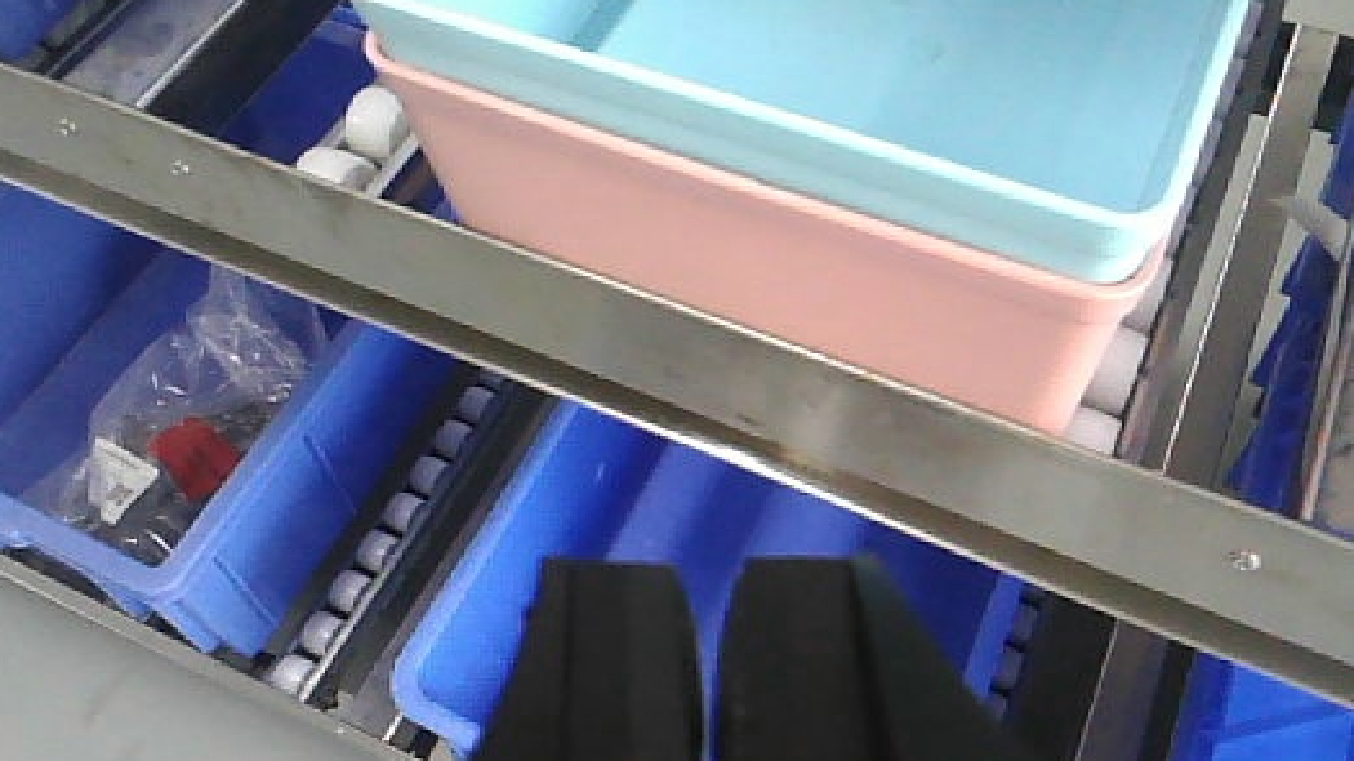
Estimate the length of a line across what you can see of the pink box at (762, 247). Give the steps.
Physical size: about 21.3 cm
Opposite edges: (430, 157), (1107, 342)
Apparent size = sqrt((1107 - 430)^2 + (342 - 157)^2) = 702 px
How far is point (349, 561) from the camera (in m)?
0.908
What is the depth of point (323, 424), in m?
0.810
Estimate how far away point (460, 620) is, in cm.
77.4
